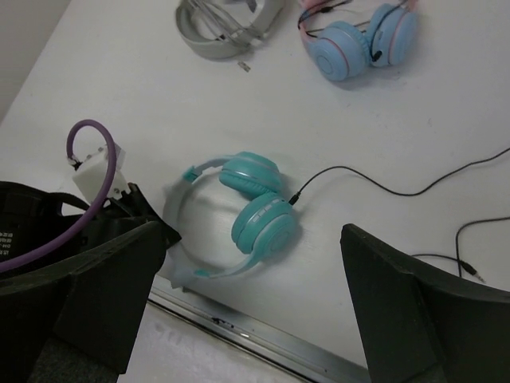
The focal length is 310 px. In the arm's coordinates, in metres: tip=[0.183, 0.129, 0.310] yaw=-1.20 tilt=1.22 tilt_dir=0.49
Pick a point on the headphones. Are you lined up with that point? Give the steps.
Headphones: pixel (255, 211)
Going straight down, the gripper lands at: (326, 273)
Offset right in the picture ≈ -0.071 m
Offset up in the picture ≈ 0.069 m
Picture right, in the arm's axes = (cos(yaw), sin(yaw)) = (cos(-1.20), sin(-1.20)) = (0.362, -0.932)
Picture up, in the arm's axes = (-sin(yaw), cos(yaw)) = (0.932, 0.362)
Move = offset right * picture right + offset up * picture up = -0.071 * (0.362, -0.932) + 0.069 * (0.932, 0.362) = (0.039, 0.091) m
Target = tip + move = (0.183, 0.129) + (0.039, 0.091) = (0.222, 0.220) m
Length of the move = sqrt(0.039^2 + 0.091^2) = 0.099 m
Lined up (within 0.02 m)? 0.099 >= 0.02, so no
